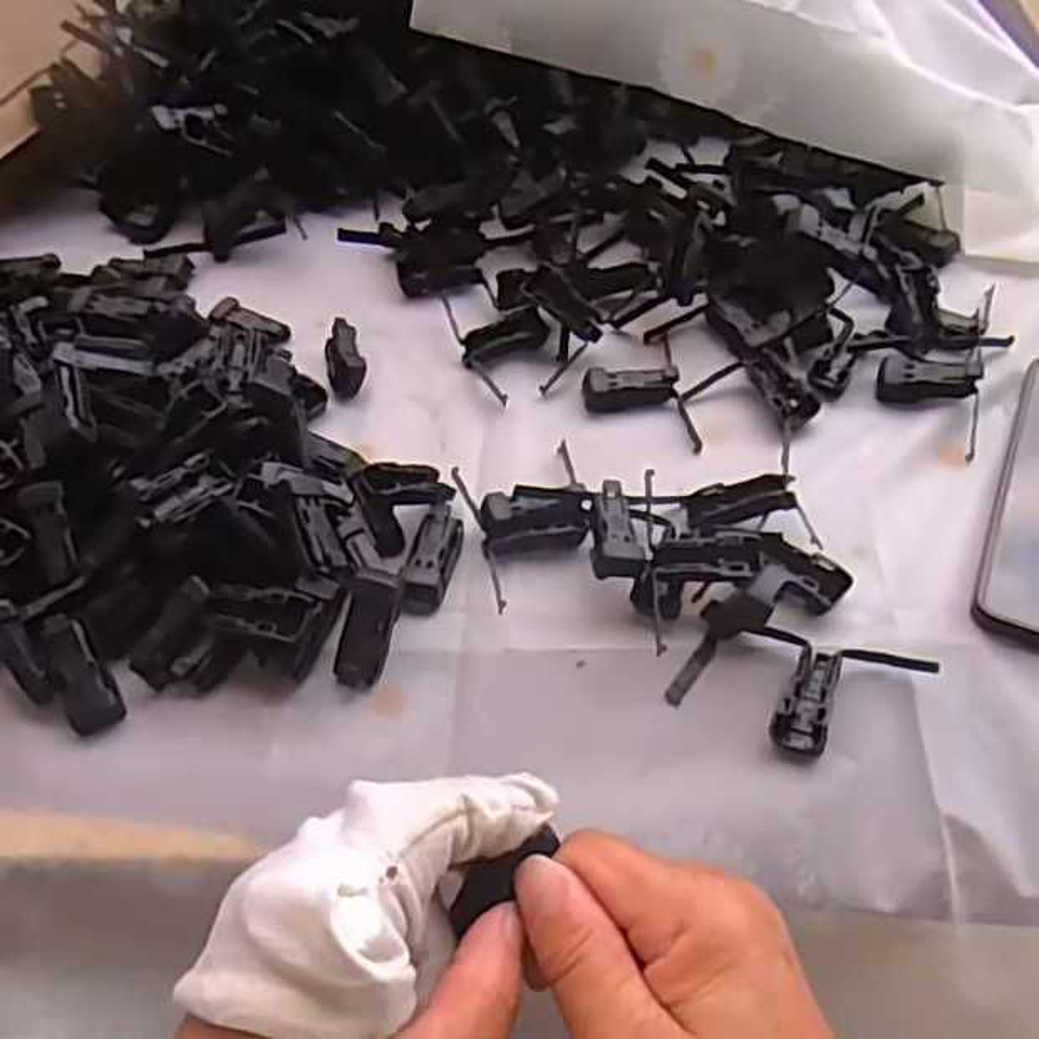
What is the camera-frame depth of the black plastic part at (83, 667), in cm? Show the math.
Opposite edges: (58, 613), (104, 730)
Real span across the view ≈ 5.2 cm
Span in the image = √((104 − 58)² + (730 − 613)²) = 126 px
Focal length ≈ 950 px
Distance = focal length × real span / span in the image = 950 × 5.2 / 126 = 39.2 cm
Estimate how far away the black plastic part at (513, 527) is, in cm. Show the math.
Opposite edges: (452, 468), (501, 614)
Real span across the view ≈ 7.1 cm
Span in the image = √((501 − 452)² + (614 − 468)²) = 154 px
Distance = focal length × real span / span in the image = 950 × 7.1 / 154 = 43.8 cm
